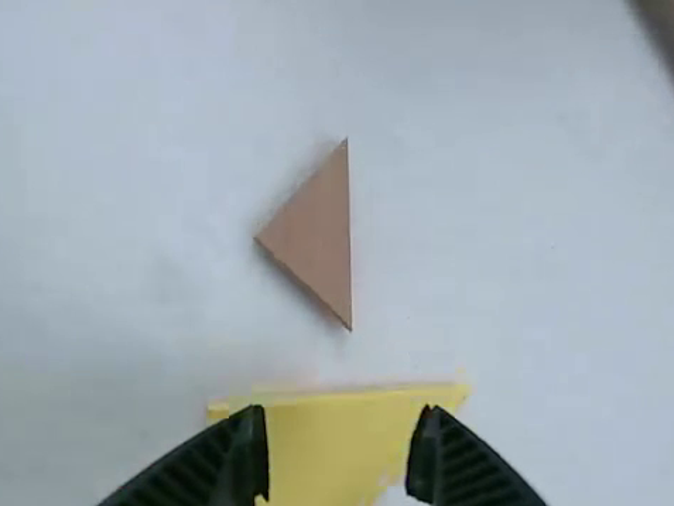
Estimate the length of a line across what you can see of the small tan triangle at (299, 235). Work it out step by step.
Actual size ≈ 2.4 cm
Endpoints: (254, 237), (349, 234)
Size in pixels = √((349 - 254)² + (237 - 234)²) = 95 px
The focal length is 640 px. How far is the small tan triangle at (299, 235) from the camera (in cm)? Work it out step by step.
Distance = focal length · actual size / size in pixels = 640 · 2.4 / 95 = 16.2 cm
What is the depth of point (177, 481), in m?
0.104
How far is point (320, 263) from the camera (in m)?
0.162
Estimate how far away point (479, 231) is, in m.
0.168
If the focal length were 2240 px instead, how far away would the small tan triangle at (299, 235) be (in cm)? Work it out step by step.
Distance = focal length · actual size / size in pixels = 2240 · 2.4 / 95 = 56.6 cm
